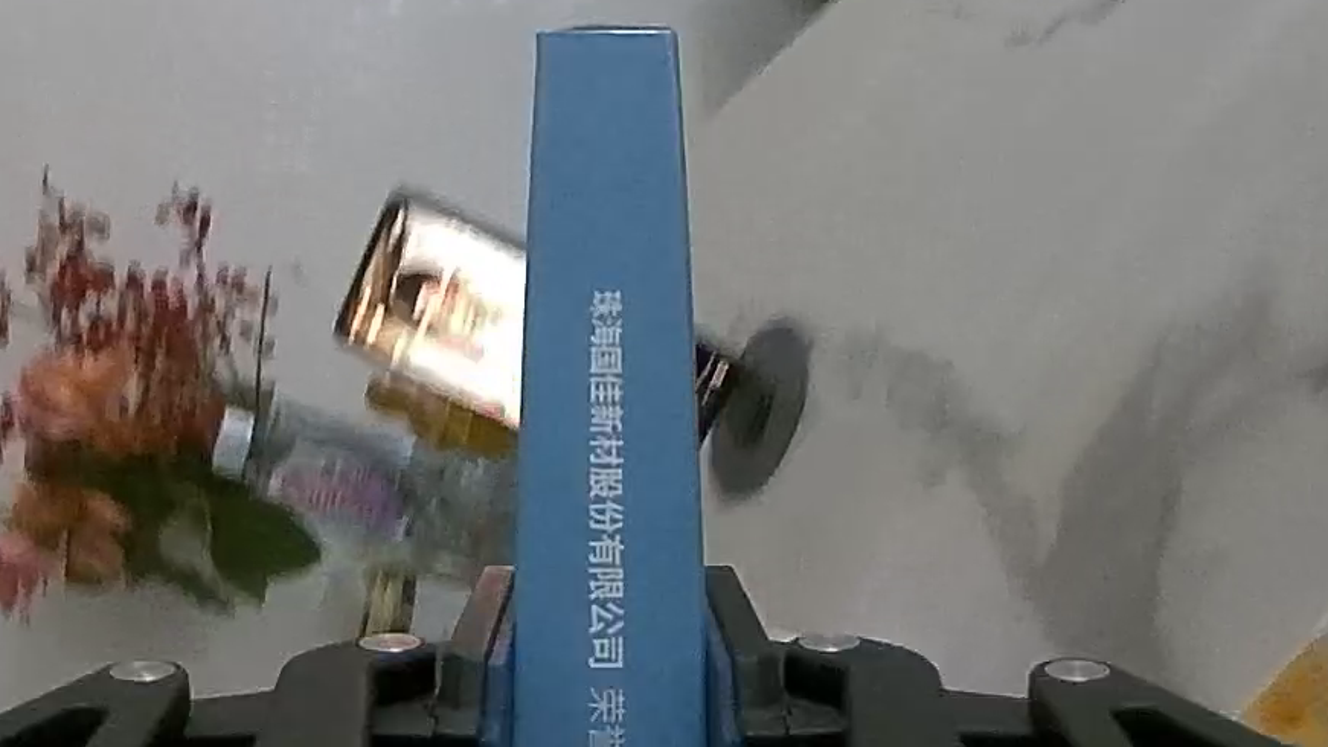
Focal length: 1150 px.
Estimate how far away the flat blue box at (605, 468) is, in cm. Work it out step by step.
Real span ≈ 2.0 cm
Edges: (517, 468), (697, 468)
Span in the image = 697 - 517 = 180 px
Distance = focal length × real span / span in the image = 1150 × 2.0 / 180 = 12.8 cm
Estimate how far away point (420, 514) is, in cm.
60.7
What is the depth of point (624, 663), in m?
0.112
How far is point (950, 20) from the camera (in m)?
0.470
